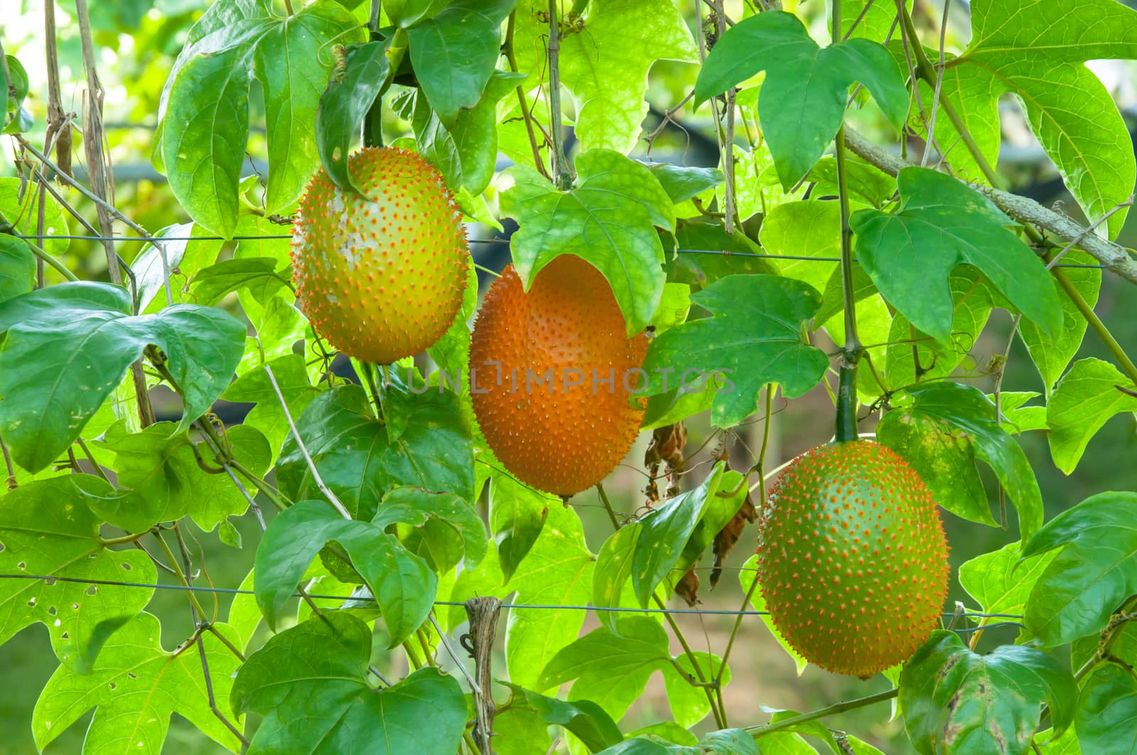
Q1. Width across the green leaf at (801, 84), please.
A1. Roughly 0.110 m.

Q2. How far does the gac fruit at (556, 376) lie from the point of view of this shot?
A2. Roughly 0.916 m.

Q3. For a 0.2 m opening, is the yellow-green gac fruit at (853, 558) narrow enough?
A3. Yes.

Q4. What's the as-the-crow-flies distance from the green leaf at (801, 84) to the gac fruit at (556, 376)?
A4. Roughly 0.225 m.

Q5. What's the grasp width for the gac fruit at (556, 376)?
A5. Roughly 0.101 m.

